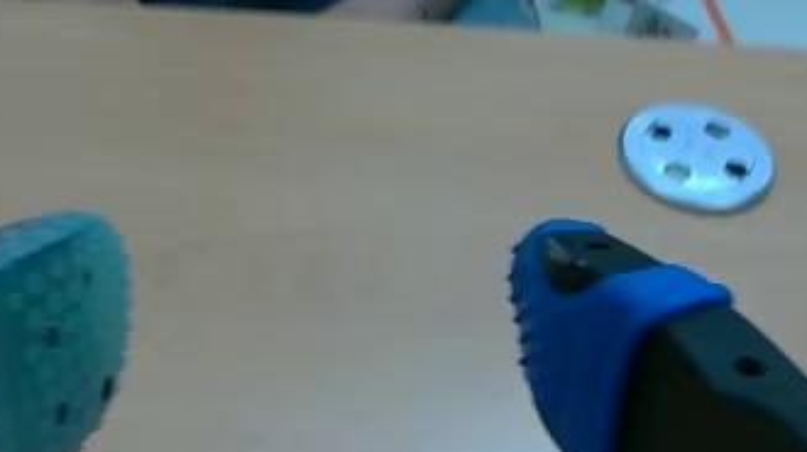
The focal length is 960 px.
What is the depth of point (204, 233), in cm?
43.5
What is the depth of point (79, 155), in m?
0.462
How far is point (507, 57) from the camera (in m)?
0.532
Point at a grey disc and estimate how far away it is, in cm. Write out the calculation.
Location: (698, 157)
Edge pixels: (619, 142), (770, 172)
Apparent size = sqrt((770 - 619)^2 + (172 - 142)^2) = 154 px
True size ≈ 7.4 cm
Distance = focal length * true size / apparent size = 960 * 7.4 / 154 = 46.1 cm
